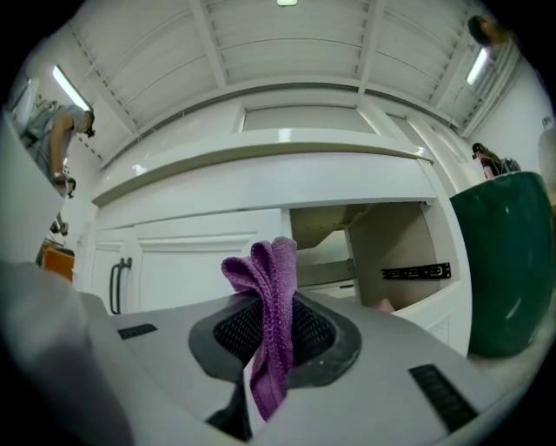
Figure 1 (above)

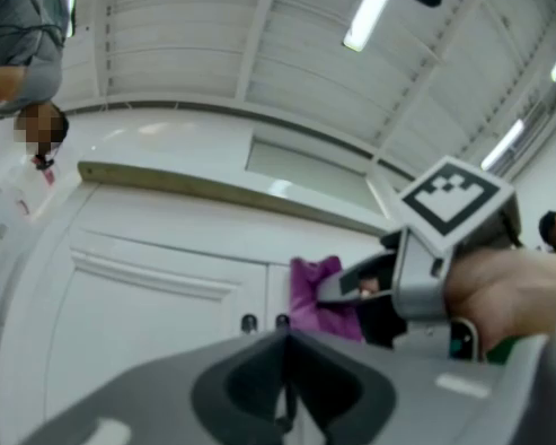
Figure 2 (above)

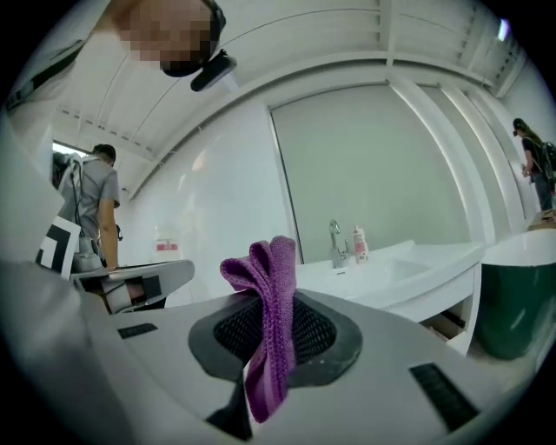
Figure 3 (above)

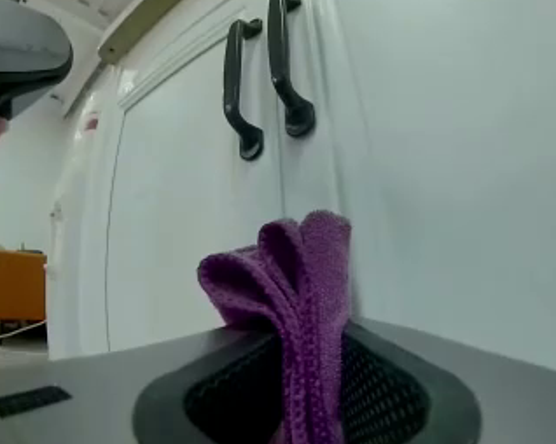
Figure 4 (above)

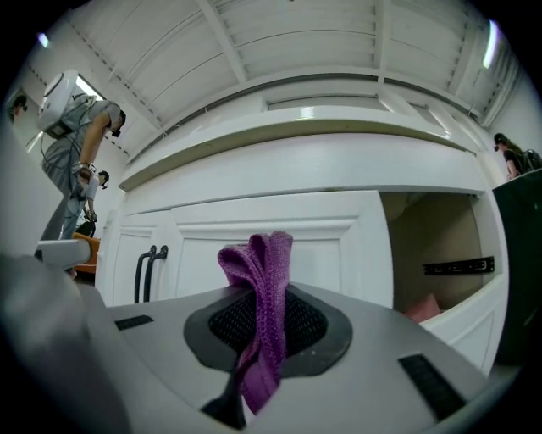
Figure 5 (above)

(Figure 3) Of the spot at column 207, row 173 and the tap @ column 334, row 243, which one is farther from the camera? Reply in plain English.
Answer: The spot at column 207, row 173 lies farther out.
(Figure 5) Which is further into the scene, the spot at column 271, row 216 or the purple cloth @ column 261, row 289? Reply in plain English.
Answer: It's the spot at column 271, row 216.
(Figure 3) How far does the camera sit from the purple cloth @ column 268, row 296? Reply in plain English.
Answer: Somewhere near 8.6 centimeters.
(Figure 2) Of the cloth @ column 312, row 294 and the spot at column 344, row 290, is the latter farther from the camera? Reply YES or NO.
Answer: NO.
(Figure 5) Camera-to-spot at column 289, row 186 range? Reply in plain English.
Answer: 14.0 centimeters or so.
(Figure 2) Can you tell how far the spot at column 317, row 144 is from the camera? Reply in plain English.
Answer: Its depth is about 208.6 centimeters.
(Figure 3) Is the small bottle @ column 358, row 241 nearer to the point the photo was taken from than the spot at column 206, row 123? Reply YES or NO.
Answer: YES.
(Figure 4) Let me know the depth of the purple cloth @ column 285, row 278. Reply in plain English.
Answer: Close to 9.7 centimeters.
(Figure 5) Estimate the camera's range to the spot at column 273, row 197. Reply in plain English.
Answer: Approximately 13.9 centimeters.
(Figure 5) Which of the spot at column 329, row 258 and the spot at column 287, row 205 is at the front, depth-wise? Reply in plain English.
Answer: That would be the spot at column 329, row 258.
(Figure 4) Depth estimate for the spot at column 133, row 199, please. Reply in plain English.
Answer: 25.4 centimeters, roughly.
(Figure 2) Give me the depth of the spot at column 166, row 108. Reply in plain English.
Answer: I'd say 171.5 centimeters.
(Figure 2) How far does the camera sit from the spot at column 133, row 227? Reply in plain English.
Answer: The spot at column 133, row 227 sits about 18.9 centimeters away.
